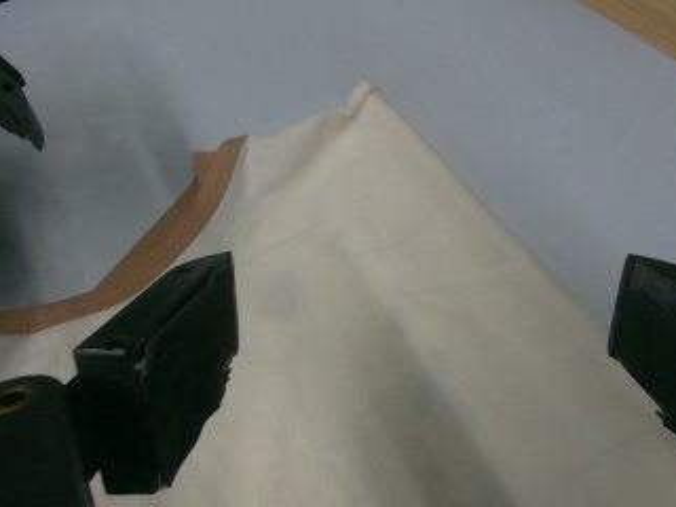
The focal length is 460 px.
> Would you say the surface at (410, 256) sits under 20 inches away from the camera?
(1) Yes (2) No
1
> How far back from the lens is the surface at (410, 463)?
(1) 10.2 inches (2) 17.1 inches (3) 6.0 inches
3
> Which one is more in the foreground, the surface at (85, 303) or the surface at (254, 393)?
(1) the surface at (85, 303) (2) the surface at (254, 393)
2
